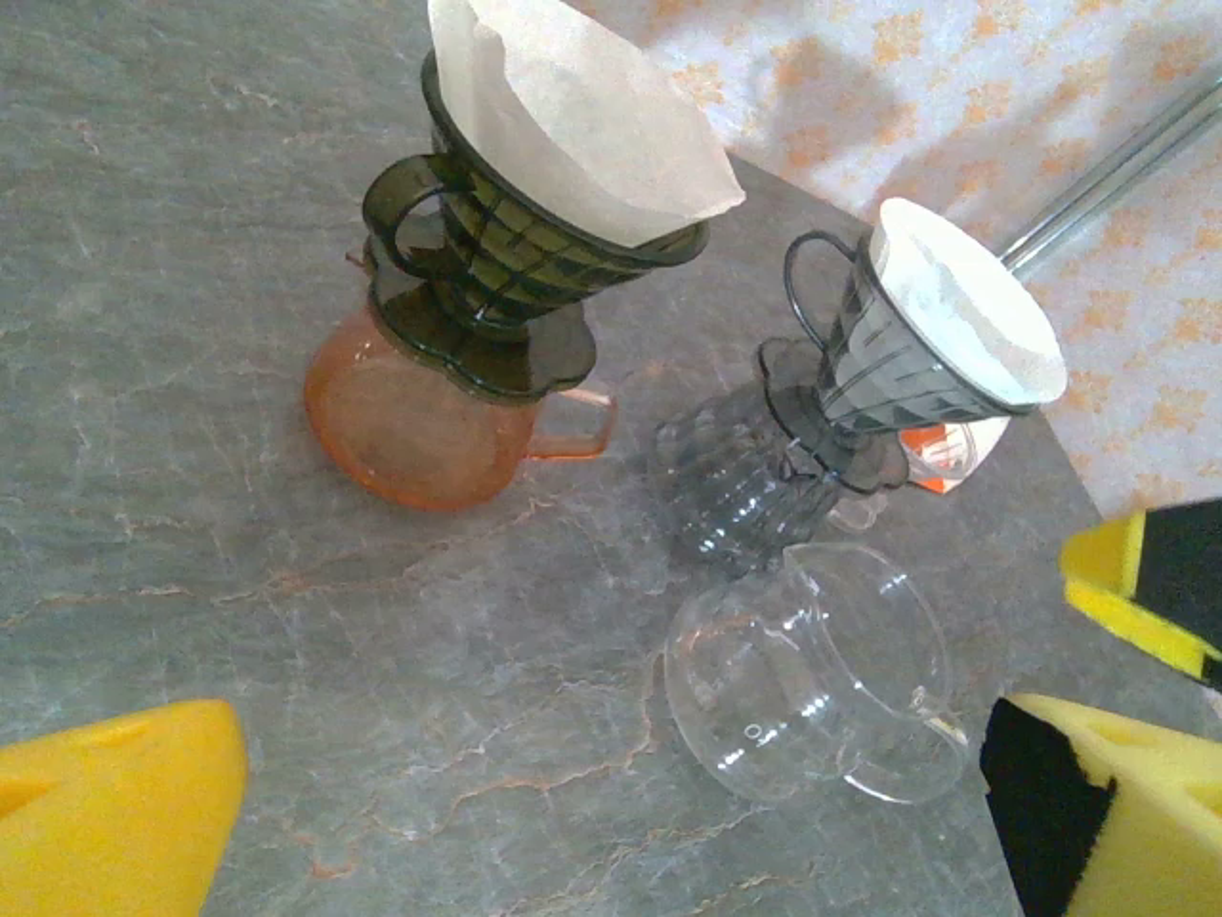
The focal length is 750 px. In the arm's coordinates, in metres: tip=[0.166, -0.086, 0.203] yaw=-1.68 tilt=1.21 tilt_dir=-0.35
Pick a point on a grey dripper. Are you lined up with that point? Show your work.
Grey dripper: at (898, 363)
Where the gripper would land if lowered vertically: below the image
Error right in the image ~ 0.153 m
Error up in the image ~ 0.184 m
Image right, in the arm's axes = (cos(yaw), sin(yaw)) = (cos(-1.68), sin(-1.68)) = (-0.109, -0.994)
Image up, in the arm's axes = (-sin(yaw), cos(yaw)) = (0.994, -0.109)
Move = error right * image right + error up * image up = 0.153 * (-0.109, -0.994) + 0.184 * (0.994, -0.109) = (0.166, -0.172) m
Target = tip + move = (0.166, -0.086) + (0.166, -0.172) = (0.332, -0.258) m
Distance to move = sqrt(0.166**2 + (-0.172)**2) = 0.239 m
Lined up (within 0.02 m)? 0.239 >= 0.02, so no
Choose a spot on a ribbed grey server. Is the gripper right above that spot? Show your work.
Ribbed grey server: at (736, 488)
Where the gripper would land if lowered vertically: below the image
Error right in the image ~ 0.158 m
Error up in the image ~ 0.191 m
Image right, in the arm's axes = (cos(yaw), sin(yaw)) = (cos(-1.68), sin(-1.68)) = (-0.109, -0.994)
Image up, in the arm's axes = (-sin(yaw), cos(yaw)) = (0.994, -0.109)
Move = error right * image right + error up * image up = 0.158 * (-0.109, -0.994) + 0.191 * (0.994, -0.109) = (0.173, -0.178) m
Target = tip + move = (0.166, -0.086) + (0.173, -0.178) = (0.339, -0.264) m
Distance to move = sqrt(0.173**2 + (-0.178)**2) = 0.248 m
Lined up (within 0.02 m)? 0.248 >= 0.02, so no
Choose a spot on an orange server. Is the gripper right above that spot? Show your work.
Orange server: at (421, 419)
Where the gripper would land if lowered vertically: below the image
Error right in the image ~ 0.012 m
Error up in the image ~ 0.205 m
Image right, in the arm's axes = (cos(yaw), sin(yaw)) = (cos(-1.68), sin(-1.68)) = (-0.109, -0.994)
Image up, in the arm's axes = (-sin(yaw), cos(yaw)) = (0.994, -0.109)
Move = error right * image right + error up * image up = 0.012 * (-0.109, -0.994) + 0.205 * (0.994, -0.109) = (0.202, -0.034) m
Target = tip + move = (0.166, -0.086) + (0.202, -0.034) = (0.368, -0.120) m
Distance to move = sqrt(0.202**2 + (-0.034)**2) = 0.205 m
Lined up (within 0.02 m)? 0.205 >= 0.02, so no
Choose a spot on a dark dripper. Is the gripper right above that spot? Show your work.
Dark dripper: at (516, 239)
Where the gripper would land if lowered vertically: below the image
Error right in the image ~ -0.004 m
Error up in the image ~ 0.163 m
Image right, in the arm's axes = (cos(yaw), sin(yaw)) = (cos(-1.68), sin(-1.68)) = (-0.109, -0.994)
Image up, in the arm's axes = (-sin(yaw), cos(yaw)) = (0.994, -0.109)
Move = error right * image right + error up * image up = -0.004 * (-0.109, -0.994) + 0.163 * (0.994, -0.109) = (0.162, -0.014) m
Target = tip + move = (0.166, -0.086) + (0.162, -0.014) = (0.328, -0.100) m
Distance to move = sqrt(0.162**2 + (-0.014)**2) = 0.163 m
Lined up (within 0.02 m)? 0.163 >= 0.02, so no
